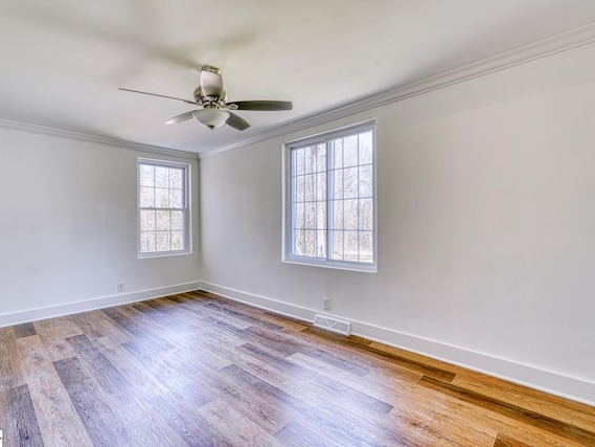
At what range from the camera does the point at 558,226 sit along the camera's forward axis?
2285 mm

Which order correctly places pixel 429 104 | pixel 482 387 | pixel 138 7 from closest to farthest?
1. pixel 138 7
2. pixel 482 387
3. pixel 429 104

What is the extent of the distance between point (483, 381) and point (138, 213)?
195 inches

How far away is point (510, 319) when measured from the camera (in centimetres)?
248

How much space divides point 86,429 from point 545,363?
10.6 ft

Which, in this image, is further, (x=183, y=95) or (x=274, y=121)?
(x=274, y=121)

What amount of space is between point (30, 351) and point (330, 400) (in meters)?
3.01

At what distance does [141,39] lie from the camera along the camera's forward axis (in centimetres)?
205

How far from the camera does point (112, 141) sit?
4465 mm

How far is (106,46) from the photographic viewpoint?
2.12 m

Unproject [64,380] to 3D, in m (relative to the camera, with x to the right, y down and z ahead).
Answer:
(-1.92, 1.29, 2.39)

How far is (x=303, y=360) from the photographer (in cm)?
281

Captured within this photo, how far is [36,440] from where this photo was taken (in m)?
1.73

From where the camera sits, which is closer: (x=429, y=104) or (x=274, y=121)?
(x=429, y=104)

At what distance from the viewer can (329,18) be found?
6.29 feet

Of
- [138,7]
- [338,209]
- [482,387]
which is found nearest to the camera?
[138,7]

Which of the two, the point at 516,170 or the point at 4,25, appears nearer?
the point at 4,25

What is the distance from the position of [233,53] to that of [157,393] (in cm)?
265

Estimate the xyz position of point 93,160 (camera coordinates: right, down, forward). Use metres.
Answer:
(-3.03, -0.93, 4.33)

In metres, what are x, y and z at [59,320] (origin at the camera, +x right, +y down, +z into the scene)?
(-3.12, 1.27, 3.81)

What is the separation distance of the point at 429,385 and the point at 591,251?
1.49m

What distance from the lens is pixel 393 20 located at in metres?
1.96

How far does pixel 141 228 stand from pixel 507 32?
5.11 meters
